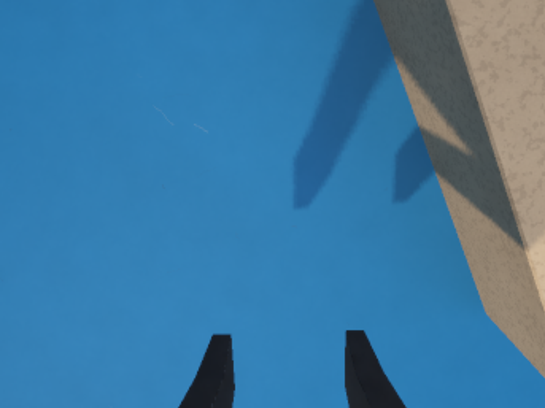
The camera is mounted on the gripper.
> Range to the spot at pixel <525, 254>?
0.134 m.
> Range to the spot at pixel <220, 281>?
0.205 m.
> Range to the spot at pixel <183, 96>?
0.181 m.
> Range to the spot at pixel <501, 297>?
0.176 m.
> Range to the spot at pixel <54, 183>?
0.191 m.
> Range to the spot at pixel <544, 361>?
0.159 m.
